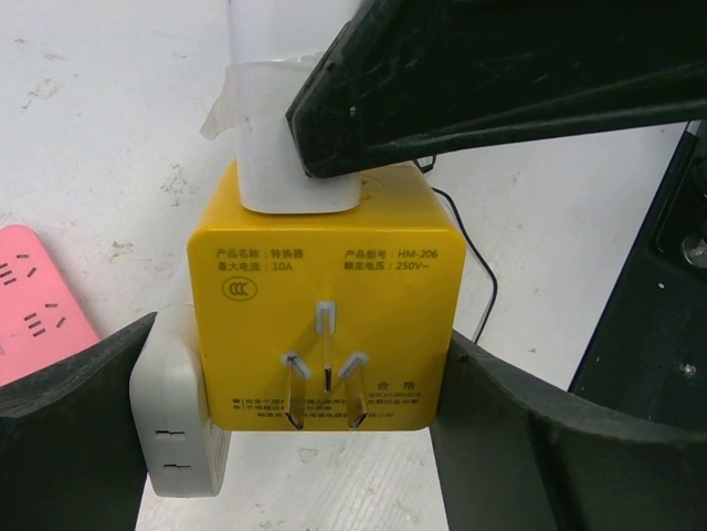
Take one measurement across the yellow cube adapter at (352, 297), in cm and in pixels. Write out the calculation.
Real size ≈ 5.6 cm
Opposite edges: (193, 297), (456, 297)
Size in the image = 456 - 193 = 263 px
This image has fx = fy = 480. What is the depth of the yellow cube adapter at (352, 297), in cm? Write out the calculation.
Depth = focal length × real size / size in the image = 480 × 5.6 / 263 = 10.2 cm
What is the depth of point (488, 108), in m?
0.084
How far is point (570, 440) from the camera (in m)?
0.063
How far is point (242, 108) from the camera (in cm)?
9.1
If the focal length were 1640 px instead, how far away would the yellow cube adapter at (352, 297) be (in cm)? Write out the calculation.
Depth = focal length × real size / size in the image = 1640 × 5.6 / 263 = 34.9 cm
